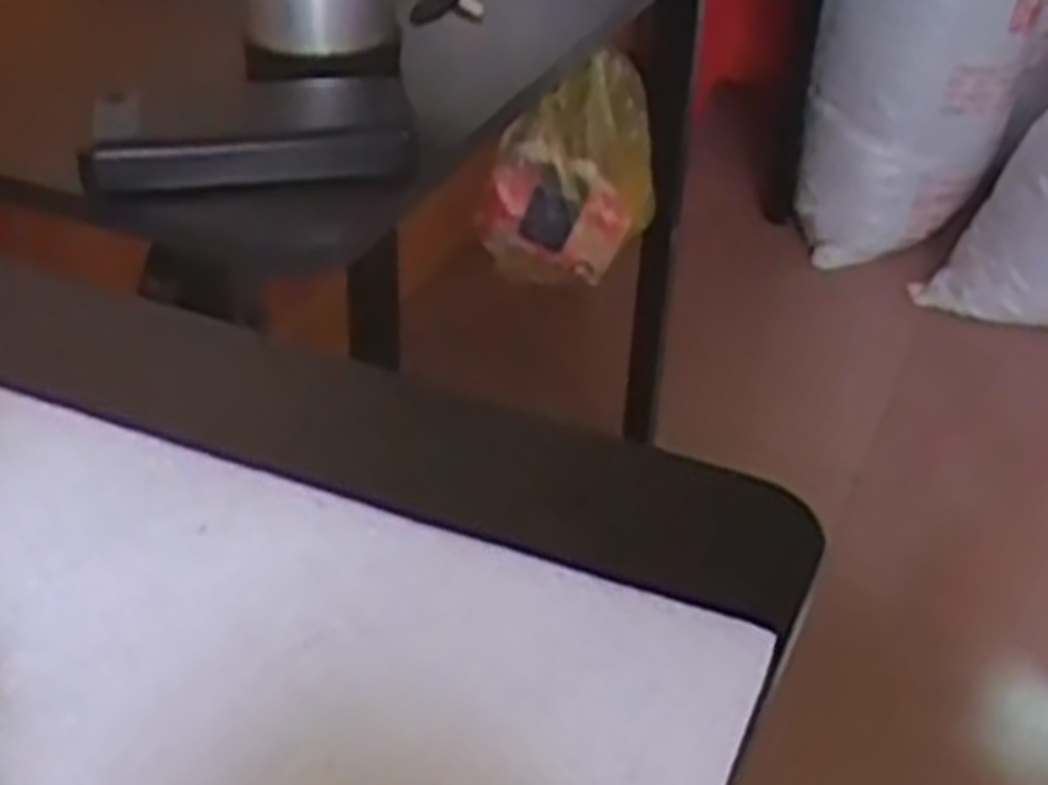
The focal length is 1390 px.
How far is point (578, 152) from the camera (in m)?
1.303
